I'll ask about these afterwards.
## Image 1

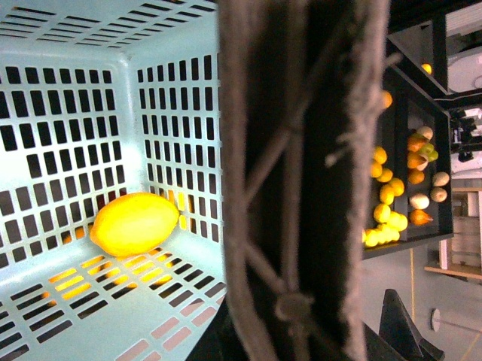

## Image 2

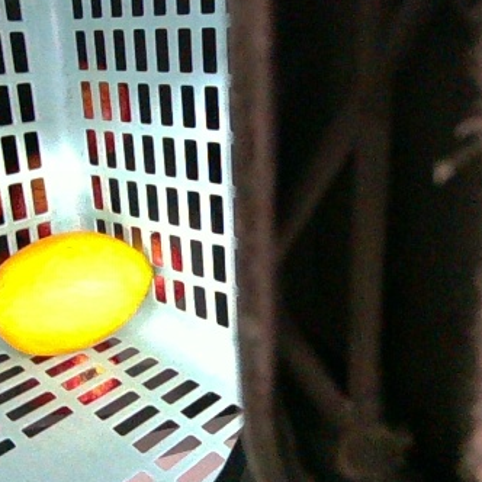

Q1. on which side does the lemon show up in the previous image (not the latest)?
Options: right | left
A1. left

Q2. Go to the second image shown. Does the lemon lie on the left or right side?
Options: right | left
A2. left

